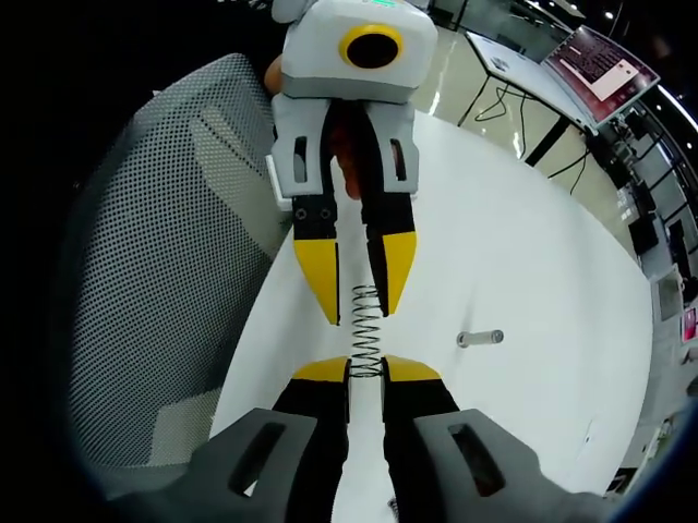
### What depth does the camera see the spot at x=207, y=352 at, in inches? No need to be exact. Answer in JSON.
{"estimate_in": 7}

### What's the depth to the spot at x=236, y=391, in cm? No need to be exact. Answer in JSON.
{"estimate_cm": 17}

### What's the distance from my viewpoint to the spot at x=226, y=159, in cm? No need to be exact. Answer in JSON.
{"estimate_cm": 16}

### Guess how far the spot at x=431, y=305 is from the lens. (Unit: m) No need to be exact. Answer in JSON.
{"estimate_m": 0.22}

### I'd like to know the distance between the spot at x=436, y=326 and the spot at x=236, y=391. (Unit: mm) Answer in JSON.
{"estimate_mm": 203}

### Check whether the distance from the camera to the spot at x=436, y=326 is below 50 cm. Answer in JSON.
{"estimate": true}

